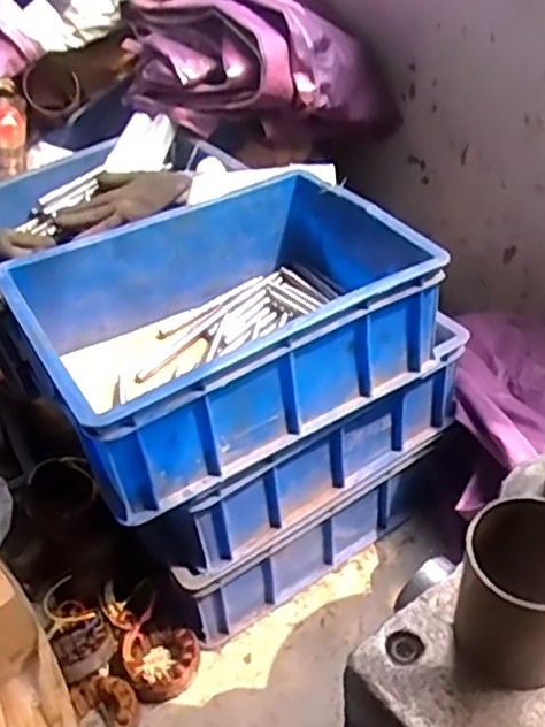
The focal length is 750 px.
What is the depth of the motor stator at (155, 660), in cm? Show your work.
Endpoints: (120, 660), (200, 660)
True span ≈ 9.4 cm
Span in pixels = 200 - 120 = 80 px
Depth = focal length * true span / span in pixels = 750 * 9.4 / 80 = 88.1 cm
